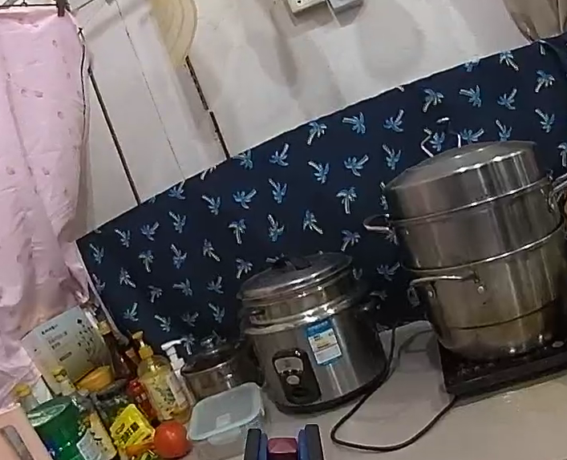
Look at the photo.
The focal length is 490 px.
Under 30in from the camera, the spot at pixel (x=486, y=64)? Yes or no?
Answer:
no
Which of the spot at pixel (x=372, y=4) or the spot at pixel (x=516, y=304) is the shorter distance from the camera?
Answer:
spot at pixel (x=516, y=304)
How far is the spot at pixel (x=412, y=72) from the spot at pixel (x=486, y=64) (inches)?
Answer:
8.0
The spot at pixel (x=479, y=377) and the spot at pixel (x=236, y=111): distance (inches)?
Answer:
34.4
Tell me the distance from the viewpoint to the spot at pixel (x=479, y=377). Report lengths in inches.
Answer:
28.6
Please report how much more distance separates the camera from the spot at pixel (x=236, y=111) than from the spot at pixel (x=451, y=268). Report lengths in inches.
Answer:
20.9
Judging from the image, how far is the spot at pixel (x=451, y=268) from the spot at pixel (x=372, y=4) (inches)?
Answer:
29.9
